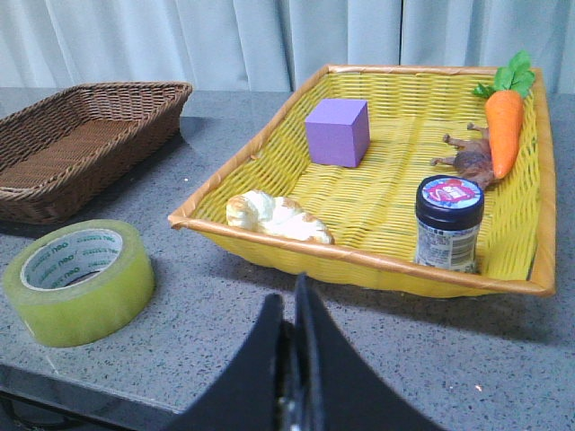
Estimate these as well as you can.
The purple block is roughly 3 in across.
